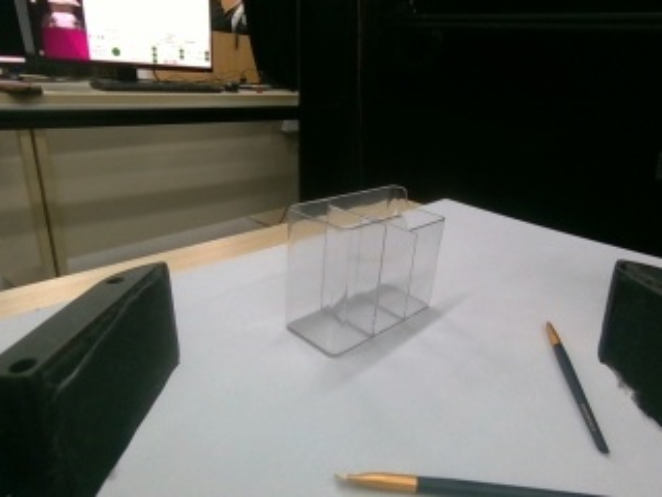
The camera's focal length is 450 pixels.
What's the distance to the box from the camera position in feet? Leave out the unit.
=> 1.0
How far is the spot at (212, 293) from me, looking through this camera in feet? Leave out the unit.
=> 1.3
